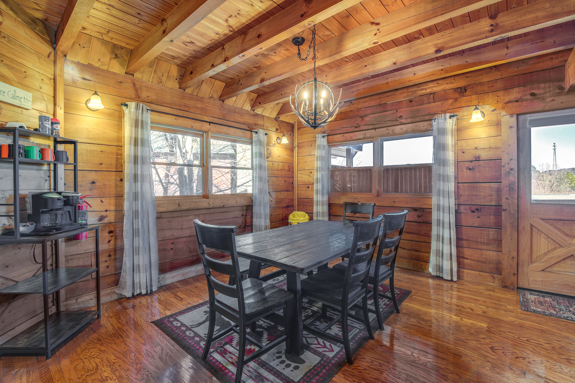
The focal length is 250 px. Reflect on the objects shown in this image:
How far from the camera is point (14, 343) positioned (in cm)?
187

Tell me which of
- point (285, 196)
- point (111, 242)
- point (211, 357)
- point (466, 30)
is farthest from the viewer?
point (285, 196)

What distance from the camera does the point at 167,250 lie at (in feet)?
10.3

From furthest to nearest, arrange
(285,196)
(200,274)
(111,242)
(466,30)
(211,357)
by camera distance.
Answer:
(285,196) > (200,274) > (111,242) > (466,30) > (211,357)

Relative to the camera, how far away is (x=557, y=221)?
2.74 metres

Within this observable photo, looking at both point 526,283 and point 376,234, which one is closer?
point 376,234

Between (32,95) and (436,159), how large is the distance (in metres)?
4.27

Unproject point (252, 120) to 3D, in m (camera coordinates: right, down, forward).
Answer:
(-0.58, -1.16, 4.18)

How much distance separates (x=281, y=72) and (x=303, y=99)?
91cm

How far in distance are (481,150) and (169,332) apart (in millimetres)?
3857

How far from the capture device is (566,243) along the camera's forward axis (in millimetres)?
2705

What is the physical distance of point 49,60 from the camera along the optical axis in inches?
89.9

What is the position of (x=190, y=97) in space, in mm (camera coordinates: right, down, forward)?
(-1275, -1228, 3334)

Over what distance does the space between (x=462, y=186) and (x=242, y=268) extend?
2.89 metres

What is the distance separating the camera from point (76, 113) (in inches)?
97.7

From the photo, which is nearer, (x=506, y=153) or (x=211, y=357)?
(x=211, y=357)

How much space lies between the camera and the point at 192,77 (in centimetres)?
306

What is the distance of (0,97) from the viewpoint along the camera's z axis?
1.85 m

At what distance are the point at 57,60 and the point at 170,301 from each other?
8.29 feet

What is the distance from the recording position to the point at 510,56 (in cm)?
263

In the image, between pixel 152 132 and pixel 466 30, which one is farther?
pixel 152 132

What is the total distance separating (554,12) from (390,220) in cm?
199

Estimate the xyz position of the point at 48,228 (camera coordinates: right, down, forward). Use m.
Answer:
(-1.85, 0.28, 1.97)
